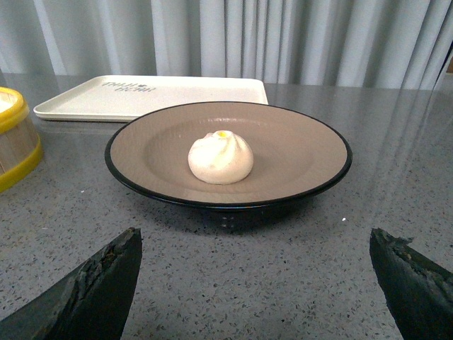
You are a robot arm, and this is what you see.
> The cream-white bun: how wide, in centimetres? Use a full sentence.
To grasp the cream-white bun, the gripper must open about 5.7 centimetres.
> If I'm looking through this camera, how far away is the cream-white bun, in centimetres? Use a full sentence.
Looking through the camera, the cream-white bun is about 23.1 centimetres away.
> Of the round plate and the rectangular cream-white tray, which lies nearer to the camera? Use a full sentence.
Of the round plate and the rectangular cream-white tray, the camera is closer to the round plate.
